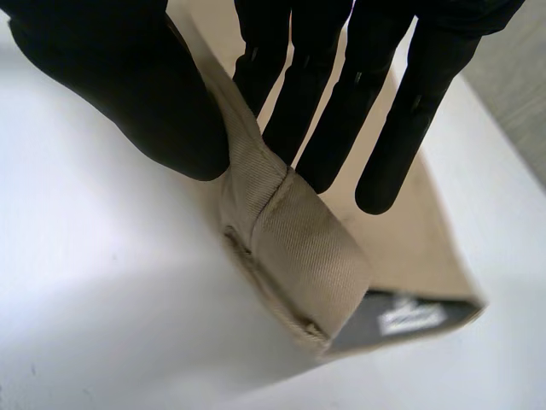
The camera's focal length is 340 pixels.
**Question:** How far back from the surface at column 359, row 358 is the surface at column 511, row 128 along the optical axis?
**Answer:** approximately 352 mm

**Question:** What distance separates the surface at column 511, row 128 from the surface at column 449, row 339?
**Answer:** approximately 490 mm

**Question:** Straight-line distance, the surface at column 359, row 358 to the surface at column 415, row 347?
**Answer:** approximately 59 mm

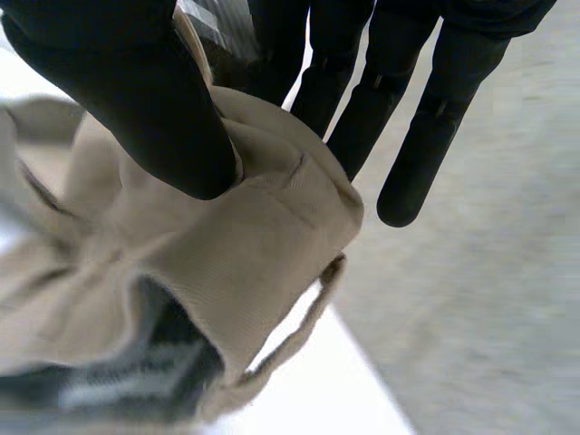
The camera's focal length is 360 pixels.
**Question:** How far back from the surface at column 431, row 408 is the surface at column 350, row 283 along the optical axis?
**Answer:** approximately 130 mm

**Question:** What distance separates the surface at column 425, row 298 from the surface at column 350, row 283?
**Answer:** approximately 139 mm

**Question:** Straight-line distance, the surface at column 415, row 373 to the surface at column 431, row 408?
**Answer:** approximately 50 mm

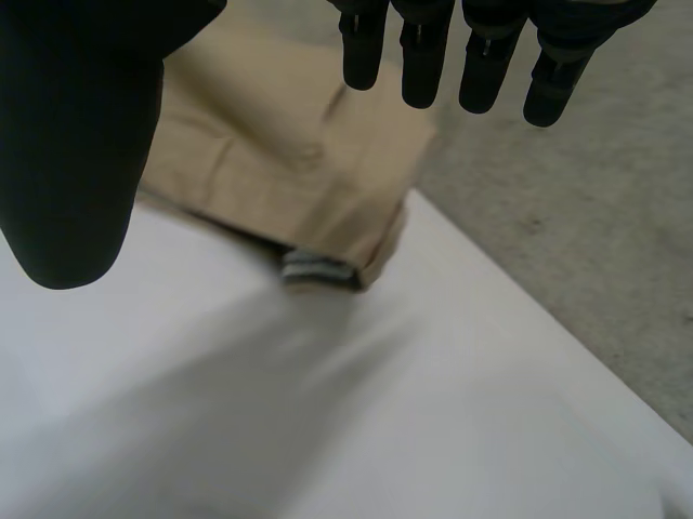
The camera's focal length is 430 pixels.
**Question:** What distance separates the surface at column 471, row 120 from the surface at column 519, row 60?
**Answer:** approximately 92 mm

